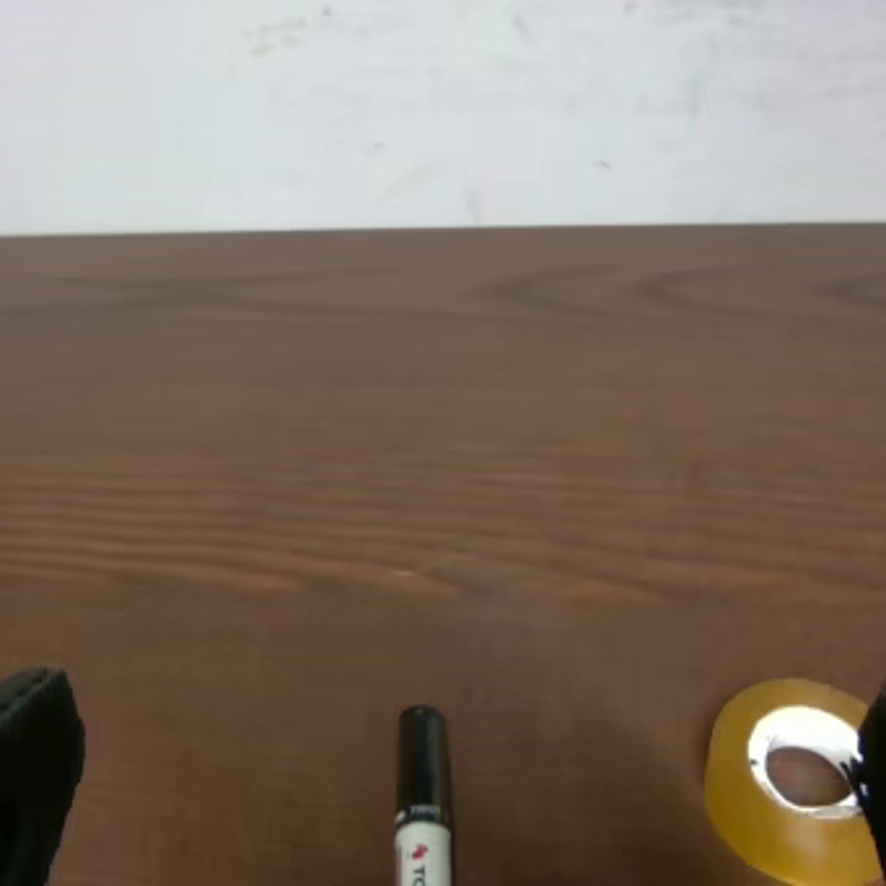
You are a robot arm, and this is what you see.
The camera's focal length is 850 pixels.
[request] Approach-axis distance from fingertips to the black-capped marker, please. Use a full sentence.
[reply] The approach-axis offset between the TCP and the black-capped marker is 11.5 cm.
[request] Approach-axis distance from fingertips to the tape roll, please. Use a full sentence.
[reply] The approach-axis offset between the TCP and the tape roll is 7.7 cm.
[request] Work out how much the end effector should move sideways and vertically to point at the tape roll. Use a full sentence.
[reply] The sideways and vertical offset from the gripper's axis to the tape roll is 9.0 cm to the right and 12.2 cm down.
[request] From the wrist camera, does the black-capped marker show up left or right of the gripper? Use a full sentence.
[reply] To bring the tool in line with the black-capped marker, nudge it left.
